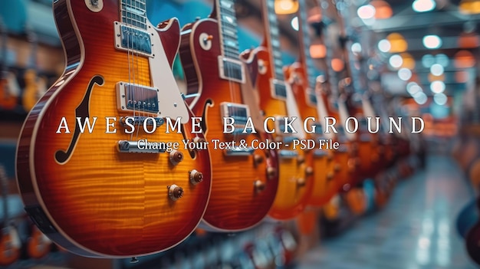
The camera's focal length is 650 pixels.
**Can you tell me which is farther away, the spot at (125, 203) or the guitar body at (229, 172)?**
The guitar body at (229, 172).

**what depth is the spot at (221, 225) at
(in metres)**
1.322m.

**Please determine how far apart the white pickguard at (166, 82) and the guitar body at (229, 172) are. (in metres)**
0.236m.

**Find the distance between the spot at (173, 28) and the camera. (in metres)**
1.277m.

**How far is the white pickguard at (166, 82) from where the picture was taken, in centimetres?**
123.8cm.

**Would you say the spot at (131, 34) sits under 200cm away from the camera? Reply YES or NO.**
YES.

